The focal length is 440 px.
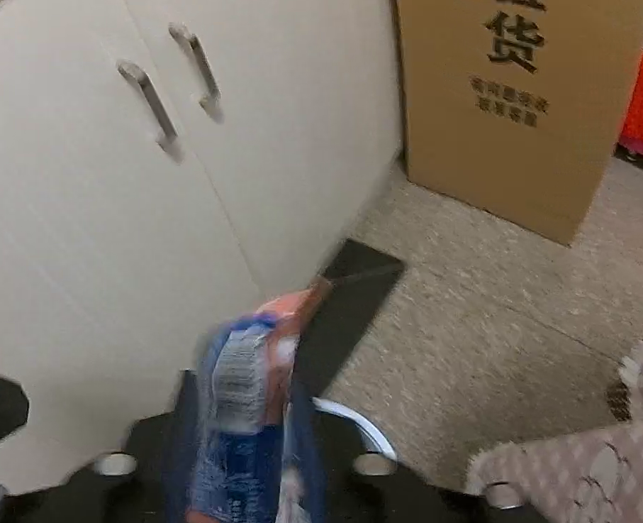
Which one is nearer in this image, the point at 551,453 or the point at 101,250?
the point at 551,453

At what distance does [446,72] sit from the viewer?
2.460 ft

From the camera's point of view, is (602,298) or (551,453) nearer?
(551,453)

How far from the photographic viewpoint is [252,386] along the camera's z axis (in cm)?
11.0

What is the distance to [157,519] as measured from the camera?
0.201 feet

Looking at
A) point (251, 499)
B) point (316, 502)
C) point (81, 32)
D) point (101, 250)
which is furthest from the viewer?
point (101, 250)

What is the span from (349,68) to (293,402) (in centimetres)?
67.9

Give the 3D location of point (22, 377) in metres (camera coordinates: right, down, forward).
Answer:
(-0.299, 0.120, 0.357)

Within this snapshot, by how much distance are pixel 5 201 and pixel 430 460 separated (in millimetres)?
717

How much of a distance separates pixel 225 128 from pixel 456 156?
1.914 feet

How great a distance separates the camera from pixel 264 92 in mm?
525

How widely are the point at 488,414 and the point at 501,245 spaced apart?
0.374 metres

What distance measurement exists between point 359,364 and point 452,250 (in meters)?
0.322

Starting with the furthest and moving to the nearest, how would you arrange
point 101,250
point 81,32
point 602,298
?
point 602,298 → point 101,250 → point 81,32

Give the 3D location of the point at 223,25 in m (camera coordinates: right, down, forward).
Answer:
(-0.097, -0.259, 0.419)

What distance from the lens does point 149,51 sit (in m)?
0.354

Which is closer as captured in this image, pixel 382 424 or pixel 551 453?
pixel 551 453

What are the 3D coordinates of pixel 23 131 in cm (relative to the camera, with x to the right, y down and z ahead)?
(-23.2, -10.7, 27.9)

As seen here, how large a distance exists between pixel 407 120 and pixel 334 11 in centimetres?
37.6

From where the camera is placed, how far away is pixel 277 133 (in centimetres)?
58.3

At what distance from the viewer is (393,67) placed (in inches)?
32.39

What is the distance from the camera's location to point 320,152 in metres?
0.705

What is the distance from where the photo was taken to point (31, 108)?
27.7 centimetres
